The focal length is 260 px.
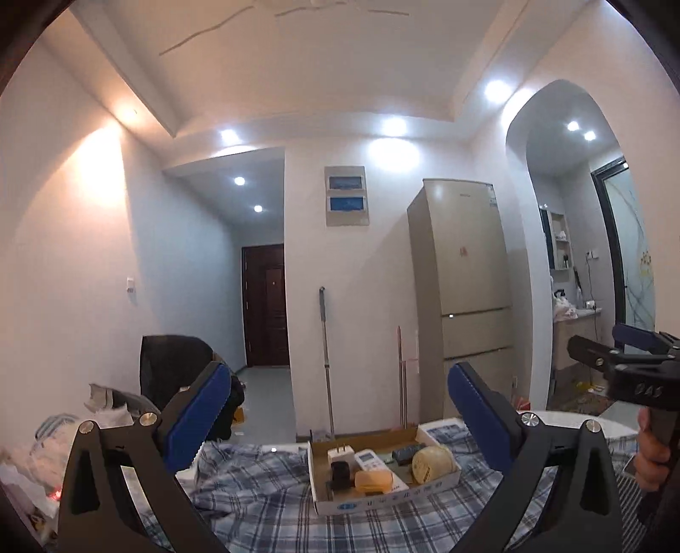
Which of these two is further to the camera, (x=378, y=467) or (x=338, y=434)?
(x=338, y=434)

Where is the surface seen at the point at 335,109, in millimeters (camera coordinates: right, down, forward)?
(-29, -1334, 1632)

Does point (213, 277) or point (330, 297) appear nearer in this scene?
point (330, 297)

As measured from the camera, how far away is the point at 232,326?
3.860m

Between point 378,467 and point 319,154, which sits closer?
point 378,467

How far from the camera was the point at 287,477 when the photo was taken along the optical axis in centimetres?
37.3

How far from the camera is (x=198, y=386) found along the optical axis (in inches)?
3.33

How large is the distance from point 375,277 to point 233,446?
1537 millimetres

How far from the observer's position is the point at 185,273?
2.507 metres

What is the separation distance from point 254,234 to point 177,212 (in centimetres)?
223.4

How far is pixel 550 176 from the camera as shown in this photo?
209.6 centimetres

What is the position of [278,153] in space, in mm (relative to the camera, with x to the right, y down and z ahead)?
(-542, -1183, 2053)

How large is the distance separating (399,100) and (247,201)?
2.330 meters

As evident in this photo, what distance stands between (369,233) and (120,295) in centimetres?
195.3

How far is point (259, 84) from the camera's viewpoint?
1.401 meters

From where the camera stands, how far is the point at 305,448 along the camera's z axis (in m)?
0.492

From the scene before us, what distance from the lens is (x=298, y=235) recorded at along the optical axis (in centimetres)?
188.3
